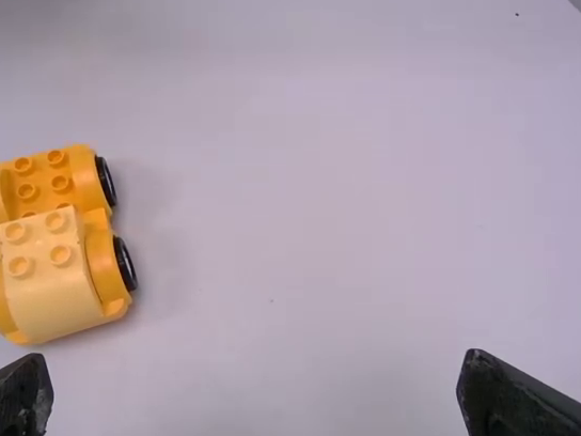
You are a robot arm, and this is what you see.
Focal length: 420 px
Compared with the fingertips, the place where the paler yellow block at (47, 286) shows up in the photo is higher.
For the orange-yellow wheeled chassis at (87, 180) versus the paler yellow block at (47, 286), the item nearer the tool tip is the paler yellow block.
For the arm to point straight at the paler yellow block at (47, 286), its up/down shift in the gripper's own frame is 2.4 cm down.
